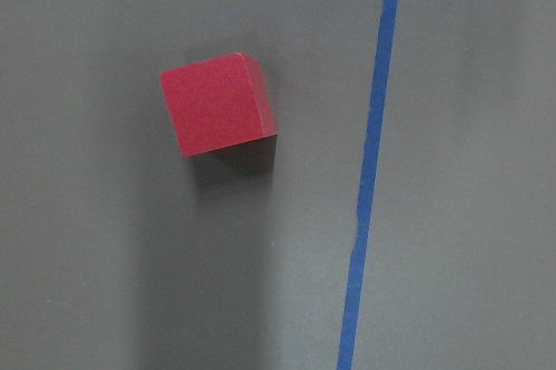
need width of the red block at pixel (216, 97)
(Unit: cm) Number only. 5.7
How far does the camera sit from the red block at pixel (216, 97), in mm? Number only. 288
